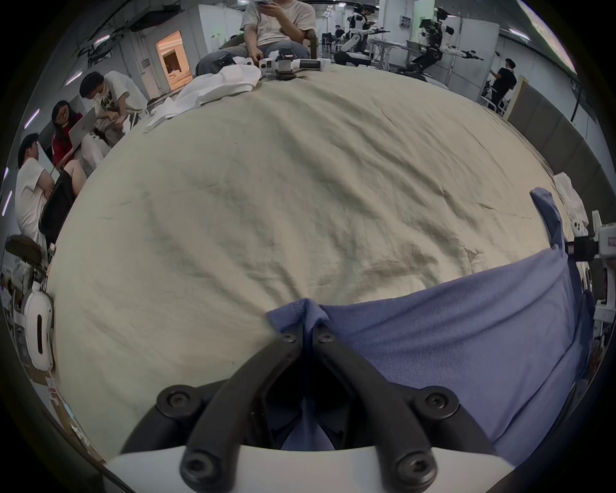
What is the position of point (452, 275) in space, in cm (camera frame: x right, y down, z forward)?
(11.1, 2.2, 11.1)

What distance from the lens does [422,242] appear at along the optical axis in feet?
0.38

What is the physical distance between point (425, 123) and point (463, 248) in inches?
9.31

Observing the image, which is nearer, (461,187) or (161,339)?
(161,339)

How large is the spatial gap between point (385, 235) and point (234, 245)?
0.10 m

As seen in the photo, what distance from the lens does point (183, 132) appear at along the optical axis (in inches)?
9.00

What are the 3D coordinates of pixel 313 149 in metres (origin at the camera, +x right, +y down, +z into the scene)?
(0.006, -0.098, 0.166)

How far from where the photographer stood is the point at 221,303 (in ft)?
0.34

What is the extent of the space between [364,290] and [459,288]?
0.08m

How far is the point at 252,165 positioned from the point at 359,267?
0.14m

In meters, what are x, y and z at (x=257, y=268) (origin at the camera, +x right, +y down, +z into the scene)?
(-0.033, 0.014, 0.113)

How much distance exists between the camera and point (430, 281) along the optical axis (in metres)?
0.11

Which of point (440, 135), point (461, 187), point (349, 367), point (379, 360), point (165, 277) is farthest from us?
point (440, 135)

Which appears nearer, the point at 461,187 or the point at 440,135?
the point at 461,187

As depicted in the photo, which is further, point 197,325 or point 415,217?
point 415,217

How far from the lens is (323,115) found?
0.679ft

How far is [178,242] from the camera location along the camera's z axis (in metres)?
0.12

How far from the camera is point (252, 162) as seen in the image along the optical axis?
0.16 metres

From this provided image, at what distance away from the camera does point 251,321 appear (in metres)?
0.10

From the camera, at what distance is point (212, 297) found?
105mm

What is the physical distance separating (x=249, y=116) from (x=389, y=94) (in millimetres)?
298

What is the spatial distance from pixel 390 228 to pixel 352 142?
0.11 metres

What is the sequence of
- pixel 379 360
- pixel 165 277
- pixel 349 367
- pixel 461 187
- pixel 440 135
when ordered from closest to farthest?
pixel 349 367 → pixel 379 360 → pixel 165 277 → pixel 461 187 → pixel 440 135
